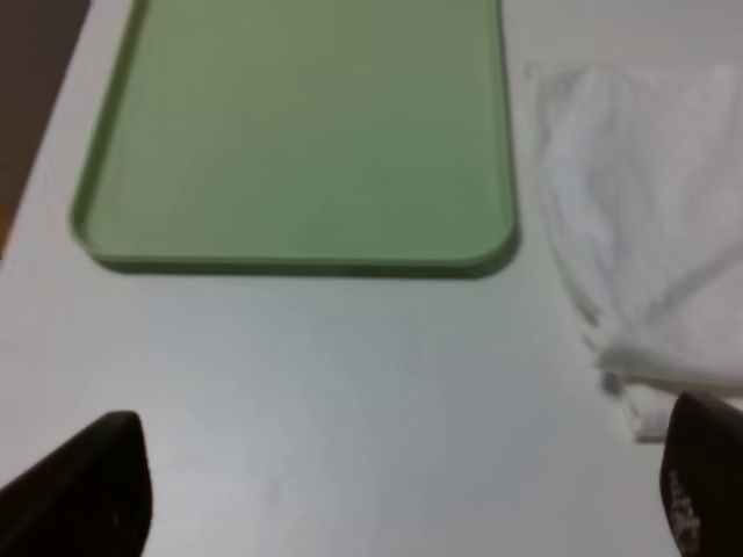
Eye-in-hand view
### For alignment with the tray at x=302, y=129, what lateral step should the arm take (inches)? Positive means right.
-2.0

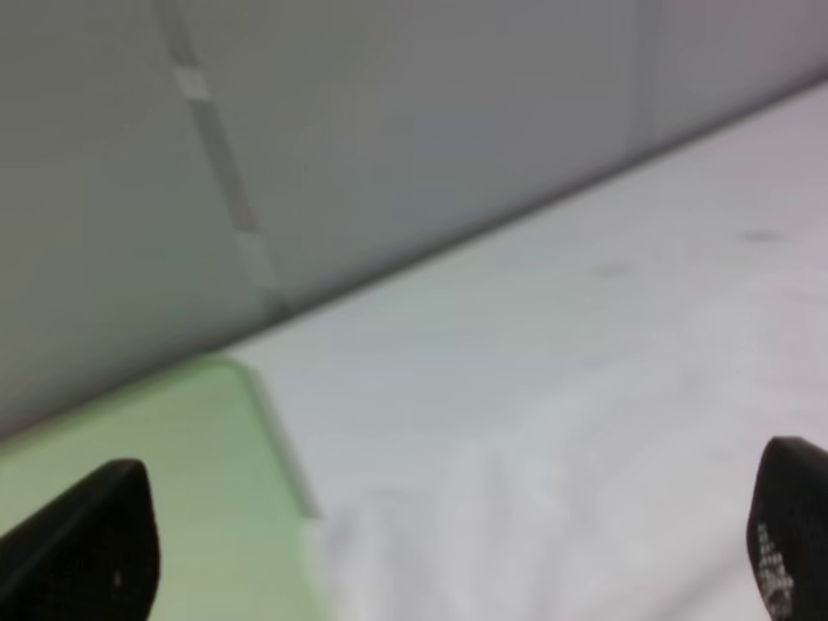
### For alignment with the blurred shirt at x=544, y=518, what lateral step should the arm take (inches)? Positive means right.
+2.6

